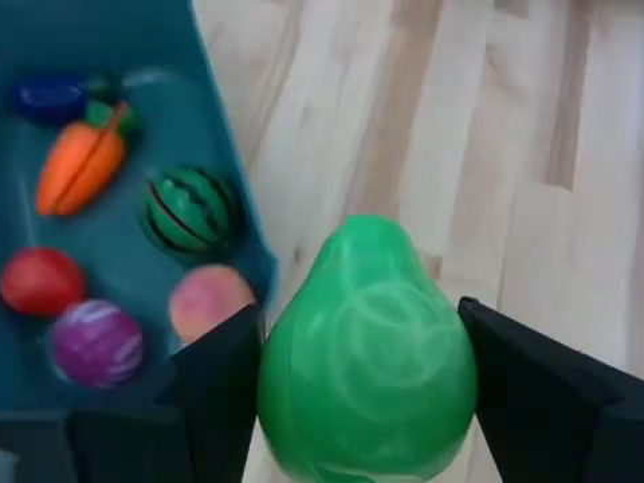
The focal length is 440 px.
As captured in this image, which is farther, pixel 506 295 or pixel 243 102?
pixel 243 102

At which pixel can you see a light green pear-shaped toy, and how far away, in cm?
(366, 352), 7.3 cm

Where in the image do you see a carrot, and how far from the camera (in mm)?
(81, 156), 297 mm

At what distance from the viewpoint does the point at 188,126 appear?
337mm

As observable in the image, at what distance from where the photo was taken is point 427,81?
0.363m

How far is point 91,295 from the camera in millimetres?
296

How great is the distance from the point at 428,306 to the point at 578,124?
35.0 centimetres

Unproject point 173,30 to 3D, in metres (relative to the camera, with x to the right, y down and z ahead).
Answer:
(-0.105, -0.150, 0.306)

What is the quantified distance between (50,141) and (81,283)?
0.126 m

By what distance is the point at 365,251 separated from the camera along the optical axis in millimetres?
90

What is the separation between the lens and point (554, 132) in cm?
35.2

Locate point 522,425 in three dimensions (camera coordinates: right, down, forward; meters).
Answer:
(0.035, 0.032, 0.075)

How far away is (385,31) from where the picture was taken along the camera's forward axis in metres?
0.378

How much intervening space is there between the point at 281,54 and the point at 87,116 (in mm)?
161

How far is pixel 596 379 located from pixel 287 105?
323mm

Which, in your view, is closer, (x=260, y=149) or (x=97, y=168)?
(x=97, y=168)

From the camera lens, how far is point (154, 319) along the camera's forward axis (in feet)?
0.960

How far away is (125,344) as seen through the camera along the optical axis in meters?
0.257

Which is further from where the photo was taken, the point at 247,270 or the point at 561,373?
the point at 247,270
